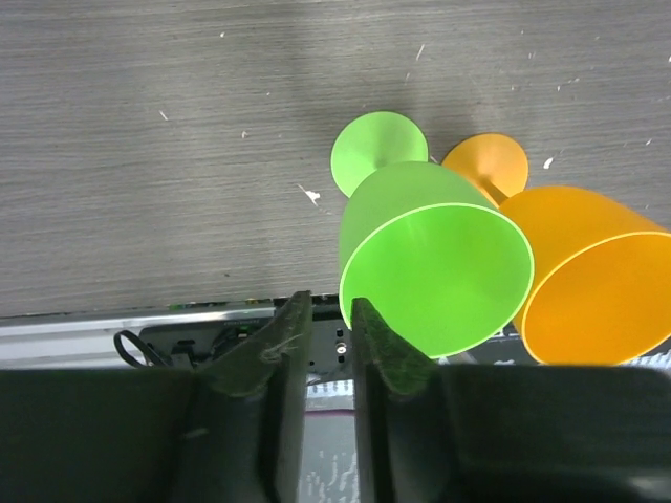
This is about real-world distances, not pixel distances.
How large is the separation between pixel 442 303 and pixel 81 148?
0.28 meters

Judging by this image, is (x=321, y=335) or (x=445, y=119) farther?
(x=321, y=335)

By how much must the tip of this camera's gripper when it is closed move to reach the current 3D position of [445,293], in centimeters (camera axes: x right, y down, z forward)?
(6.0, 0.4, 6.6)

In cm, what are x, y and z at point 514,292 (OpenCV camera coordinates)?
(7.9, 1.7, 18.0)

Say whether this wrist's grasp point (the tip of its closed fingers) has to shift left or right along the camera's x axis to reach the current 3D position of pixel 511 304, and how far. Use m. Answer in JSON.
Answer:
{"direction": "right", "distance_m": 0.080}

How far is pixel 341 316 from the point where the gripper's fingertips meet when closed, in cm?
24.1

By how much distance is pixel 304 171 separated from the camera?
317 mm

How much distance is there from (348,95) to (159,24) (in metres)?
0.13

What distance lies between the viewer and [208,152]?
30.4 cm

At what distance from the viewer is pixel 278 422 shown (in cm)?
7.9

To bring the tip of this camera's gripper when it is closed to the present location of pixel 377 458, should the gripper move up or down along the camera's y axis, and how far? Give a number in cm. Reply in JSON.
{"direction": "down", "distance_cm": 2.0}

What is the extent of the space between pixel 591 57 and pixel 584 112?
3.9 centimetres

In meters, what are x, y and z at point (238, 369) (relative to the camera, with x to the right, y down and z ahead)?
(-0.019, 0.022, 0.079)

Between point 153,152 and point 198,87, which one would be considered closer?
point 198,87

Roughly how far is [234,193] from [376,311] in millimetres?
230

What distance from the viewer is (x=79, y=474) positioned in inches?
1.15

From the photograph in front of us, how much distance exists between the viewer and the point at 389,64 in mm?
280

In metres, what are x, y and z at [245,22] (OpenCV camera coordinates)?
(-0.058, -0.148, 0.261)

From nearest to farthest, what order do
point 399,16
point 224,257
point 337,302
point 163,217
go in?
point 399,16 → point 163,217 → point 224,257 → point 337,302

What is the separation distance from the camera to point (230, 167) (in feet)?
1.02

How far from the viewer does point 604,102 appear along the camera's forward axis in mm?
303

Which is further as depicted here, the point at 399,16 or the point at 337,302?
the point at 337,302

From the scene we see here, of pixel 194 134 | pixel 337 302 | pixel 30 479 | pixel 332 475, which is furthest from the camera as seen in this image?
pixel 332 475

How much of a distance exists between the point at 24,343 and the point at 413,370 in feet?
1.45

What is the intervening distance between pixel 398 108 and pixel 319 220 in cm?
10.7

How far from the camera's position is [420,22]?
0.879 feet

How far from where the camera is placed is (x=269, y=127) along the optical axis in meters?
0.30
